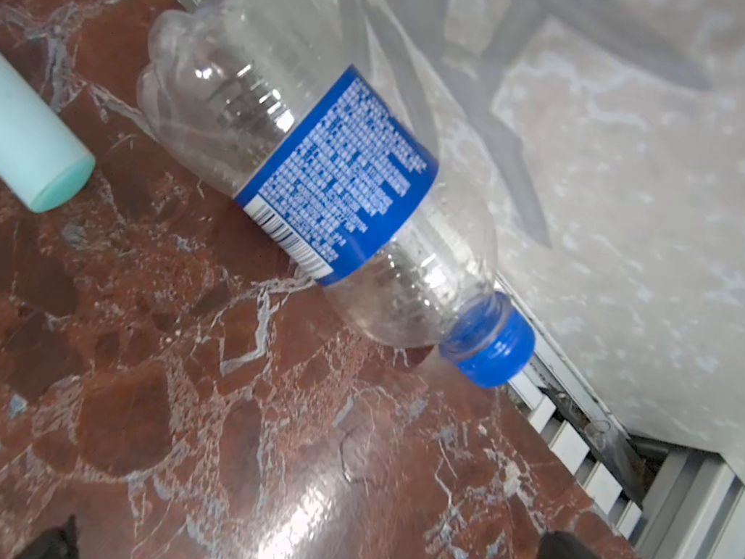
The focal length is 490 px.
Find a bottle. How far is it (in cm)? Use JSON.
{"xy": [258, 104], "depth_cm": 14.7}
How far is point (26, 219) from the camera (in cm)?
16.7
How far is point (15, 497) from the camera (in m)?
0.16
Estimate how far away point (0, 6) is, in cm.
16.9
